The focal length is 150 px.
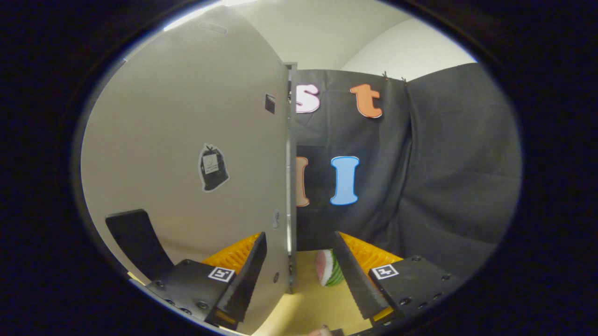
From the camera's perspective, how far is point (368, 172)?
844 mm

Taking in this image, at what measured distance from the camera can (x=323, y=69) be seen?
797 millimetres

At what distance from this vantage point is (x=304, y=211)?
884 millimetres

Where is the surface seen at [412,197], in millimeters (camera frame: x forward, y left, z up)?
(763, -678, -167)

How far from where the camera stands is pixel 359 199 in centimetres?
86.6

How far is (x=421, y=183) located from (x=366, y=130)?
0.498 meters

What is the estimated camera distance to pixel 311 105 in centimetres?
81.2

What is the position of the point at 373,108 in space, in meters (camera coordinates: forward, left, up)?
(0.789, -0.428, 0.466)

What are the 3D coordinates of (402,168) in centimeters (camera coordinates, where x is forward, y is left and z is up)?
(81.8, -62.7, 4.2)

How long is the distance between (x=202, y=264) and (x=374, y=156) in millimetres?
925

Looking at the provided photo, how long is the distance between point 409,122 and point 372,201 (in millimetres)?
646

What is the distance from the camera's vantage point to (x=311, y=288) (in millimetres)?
498

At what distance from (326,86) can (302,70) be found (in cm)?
23.3

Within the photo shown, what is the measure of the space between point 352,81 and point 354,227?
109.5 cm

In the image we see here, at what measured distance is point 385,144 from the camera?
0.807m

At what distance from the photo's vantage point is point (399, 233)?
83.4cm

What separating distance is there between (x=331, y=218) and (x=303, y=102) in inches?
32.05

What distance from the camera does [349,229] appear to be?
89.4 centimetres
